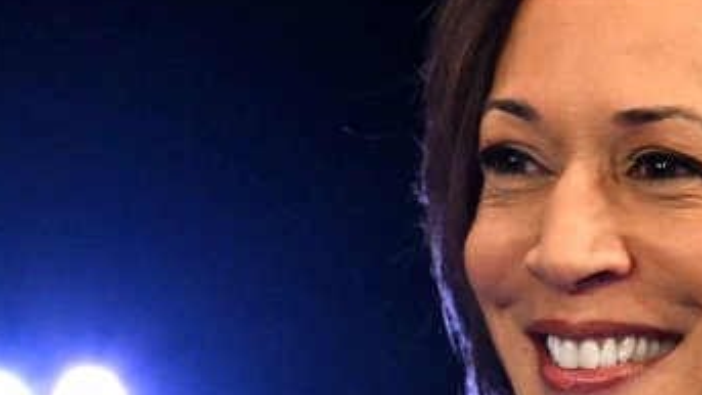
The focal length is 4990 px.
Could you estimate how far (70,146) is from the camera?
7198 mm

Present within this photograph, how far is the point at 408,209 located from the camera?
708 cm

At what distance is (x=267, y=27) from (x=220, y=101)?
0.14 meters

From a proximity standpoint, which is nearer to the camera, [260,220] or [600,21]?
[600,21]

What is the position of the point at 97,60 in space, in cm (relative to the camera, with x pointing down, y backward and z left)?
(-20, -714, 36)

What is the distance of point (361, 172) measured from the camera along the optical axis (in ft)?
23.2

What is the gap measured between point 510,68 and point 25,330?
2.73 meters

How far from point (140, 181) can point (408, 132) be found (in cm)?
46

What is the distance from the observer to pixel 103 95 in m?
7.16

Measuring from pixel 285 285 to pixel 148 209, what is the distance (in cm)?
23

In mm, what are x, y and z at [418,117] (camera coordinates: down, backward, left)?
(-109, -6837, -92)

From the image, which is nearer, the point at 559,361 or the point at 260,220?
the point at 559,361

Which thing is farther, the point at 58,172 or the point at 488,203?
the point at 58,172

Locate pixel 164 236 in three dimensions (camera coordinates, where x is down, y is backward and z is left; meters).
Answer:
(0.06, -7.18, 0.27)

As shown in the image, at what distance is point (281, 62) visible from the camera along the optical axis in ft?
23.1

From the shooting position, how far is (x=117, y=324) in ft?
23.7

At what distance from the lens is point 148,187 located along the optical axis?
7173mm

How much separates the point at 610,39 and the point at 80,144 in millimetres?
2853

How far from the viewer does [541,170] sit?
457 cm

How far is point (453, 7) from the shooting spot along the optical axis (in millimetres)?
4829

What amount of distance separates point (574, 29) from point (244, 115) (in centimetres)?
263
